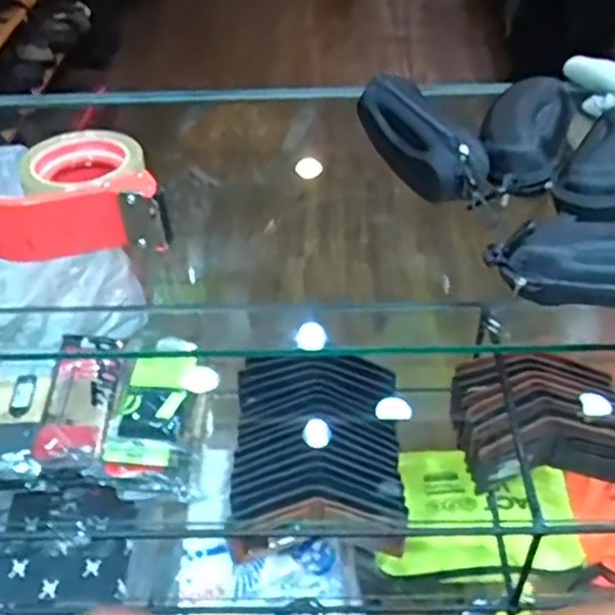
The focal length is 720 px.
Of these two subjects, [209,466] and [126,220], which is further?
[209,466]

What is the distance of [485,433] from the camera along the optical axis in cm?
90.7

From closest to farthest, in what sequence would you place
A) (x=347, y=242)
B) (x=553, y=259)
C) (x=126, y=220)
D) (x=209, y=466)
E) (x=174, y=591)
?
(x=553, y=259)
(x=126, y=220)
(x=174, y=591)
(x=209, y=466)
(x=347, y=242)

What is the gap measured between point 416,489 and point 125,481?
431mm

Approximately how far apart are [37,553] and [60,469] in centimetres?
18.2

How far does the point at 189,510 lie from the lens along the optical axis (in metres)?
1.064

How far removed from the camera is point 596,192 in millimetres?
564

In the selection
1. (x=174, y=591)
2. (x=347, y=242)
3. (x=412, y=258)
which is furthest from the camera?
(x=412, y=258)

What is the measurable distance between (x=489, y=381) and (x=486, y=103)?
0.363 meters

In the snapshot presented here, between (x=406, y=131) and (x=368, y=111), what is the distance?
5.5 centimetres

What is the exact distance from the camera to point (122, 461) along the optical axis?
904mm

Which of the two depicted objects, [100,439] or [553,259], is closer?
[553,259]

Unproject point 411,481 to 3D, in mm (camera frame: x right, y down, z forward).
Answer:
(160, 267, 1095)

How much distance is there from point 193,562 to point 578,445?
554 mm

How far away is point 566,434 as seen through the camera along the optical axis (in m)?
0.906

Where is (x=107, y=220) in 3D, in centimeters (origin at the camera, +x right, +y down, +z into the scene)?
(-16.2, -7.0, 58.4)

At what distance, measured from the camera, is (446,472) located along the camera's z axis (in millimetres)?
1081

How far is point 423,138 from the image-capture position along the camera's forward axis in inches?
23.64

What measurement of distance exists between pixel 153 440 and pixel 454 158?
1.779 feet

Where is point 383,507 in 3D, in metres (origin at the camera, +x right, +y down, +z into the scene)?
(0.089, 0.234, 0.836)

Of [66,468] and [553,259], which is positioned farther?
[66,468]

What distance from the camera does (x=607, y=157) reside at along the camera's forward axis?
58.0cm

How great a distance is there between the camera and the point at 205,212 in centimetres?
275.1
